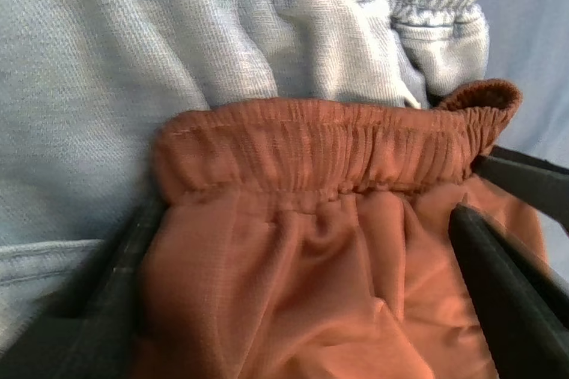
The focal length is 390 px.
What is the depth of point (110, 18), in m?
0.099
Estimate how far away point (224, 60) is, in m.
0.121
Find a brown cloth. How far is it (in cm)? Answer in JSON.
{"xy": [302, 312], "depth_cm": 12.3}
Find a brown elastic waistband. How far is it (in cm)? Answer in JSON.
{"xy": [314, 145], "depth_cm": 12.9}
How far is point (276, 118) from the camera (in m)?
0.121
